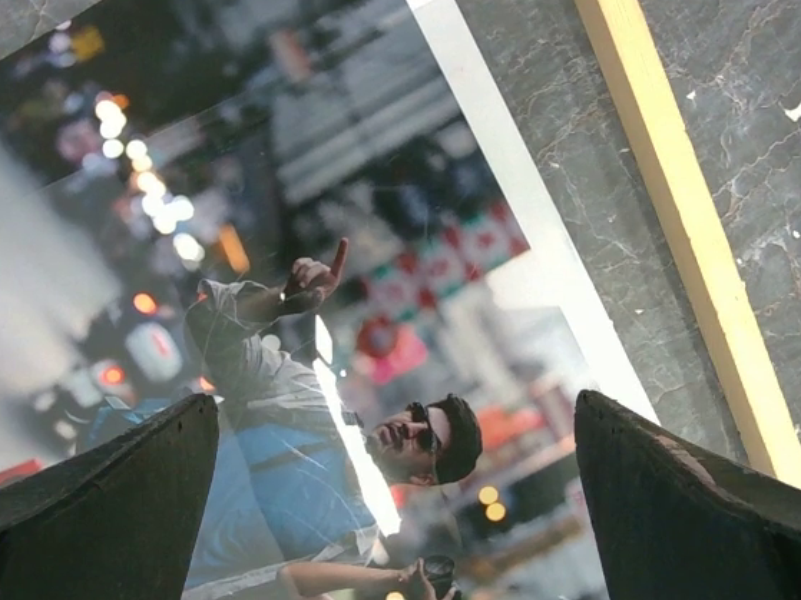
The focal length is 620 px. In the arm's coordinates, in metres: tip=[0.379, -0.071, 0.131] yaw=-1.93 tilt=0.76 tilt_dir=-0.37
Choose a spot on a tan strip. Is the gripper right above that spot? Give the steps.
Tan strip: pixel (727, 318)
Going straight down, the gripper lands at: (391, 338)
Gap right in the image ≈ 0.147 m
Gap up in the image ≈ 0.007 m
Image right, in the arm's axes = (cos(yaw), sin(yaw)) = (cos(-1.93), sin(-1.93)) = (-0.352, -0.936)
Image up, in the arm's axes = (-sin(yaw), cos(yaw)) = (0.936, -0.352)
Move = gap right × image right + gap up × image up = 0.147 × (-0.352, -0.936) + 0.007 × (0.936, -0.352) = (-0.045, -0.140) m
Goal = tip + move = (0.379, -0.071) + (-0.045, -0.140) = (0.334, -0.211) m
Distance to move = √((-0.045)² + (-0.140)²) = 0.147 m
Lined up (within 0.02 m)? 0.147 ≥ 0.02, so no
